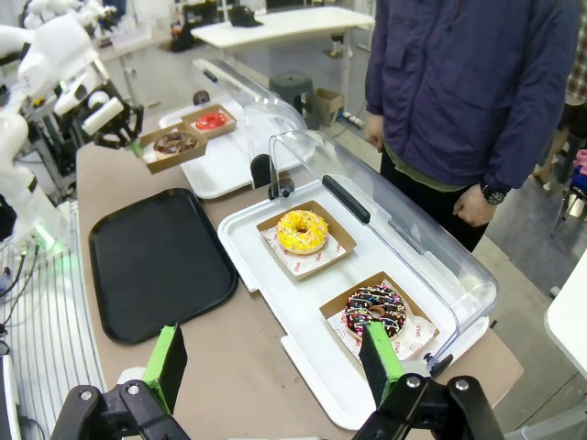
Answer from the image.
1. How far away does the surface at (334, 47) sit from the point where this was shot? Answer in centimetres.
245 centimetres from the camera.
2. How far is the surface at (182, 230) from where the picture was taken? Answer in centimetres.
I'd estimate 66 centimetres.
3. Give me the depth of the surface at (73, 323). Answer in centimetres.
The depth is 64 centimetres.
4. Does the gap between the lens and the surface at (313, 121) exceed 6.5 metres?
no
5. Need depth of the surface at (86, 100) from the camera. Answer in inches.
That's 19 inches.
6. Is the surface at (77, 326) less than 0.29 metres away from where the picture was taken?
no
